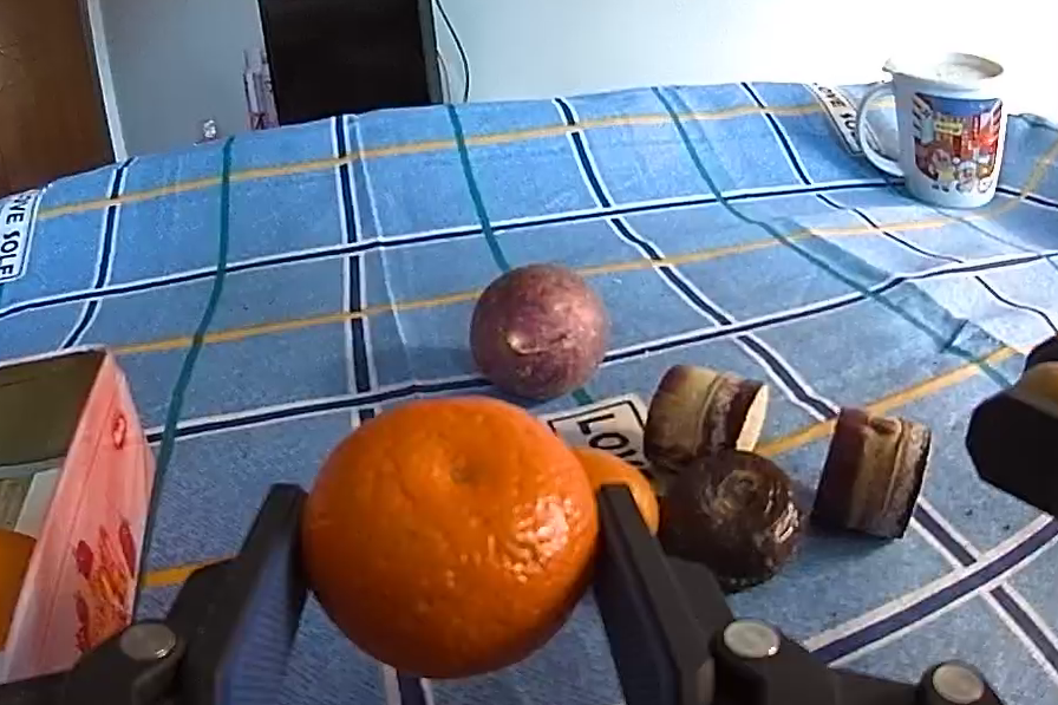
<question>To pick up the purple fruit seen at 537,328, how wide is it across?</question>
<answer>Around 0.047 metres, I'd say.</answer>
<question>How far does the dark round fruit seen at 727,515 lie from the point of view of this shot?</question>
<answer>About 0.167 metres from the camera.</answer>
